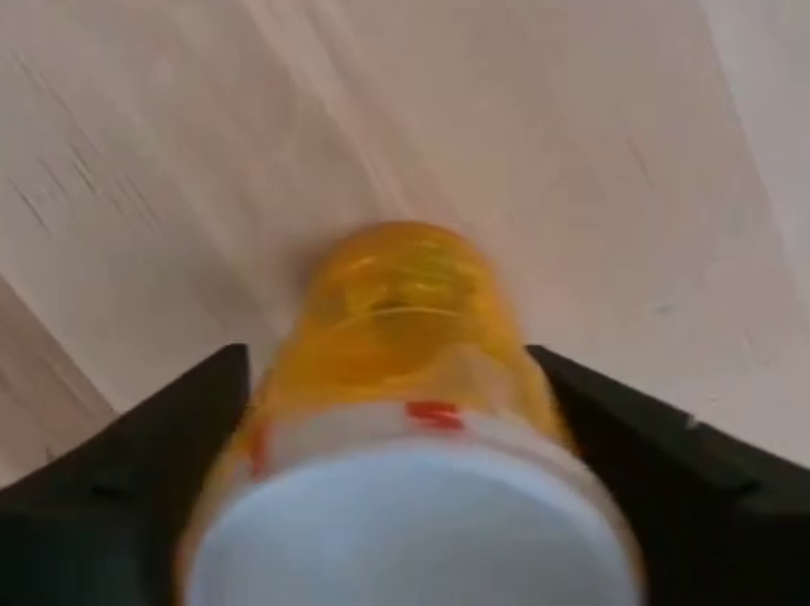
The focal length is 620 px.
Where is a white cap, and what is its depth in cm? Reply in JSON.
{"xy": [427, 520], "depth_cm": 5.5}
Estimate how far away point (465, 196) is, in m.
0.112
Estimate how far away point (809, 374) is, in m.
0.119
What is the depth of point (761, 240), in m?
0.109
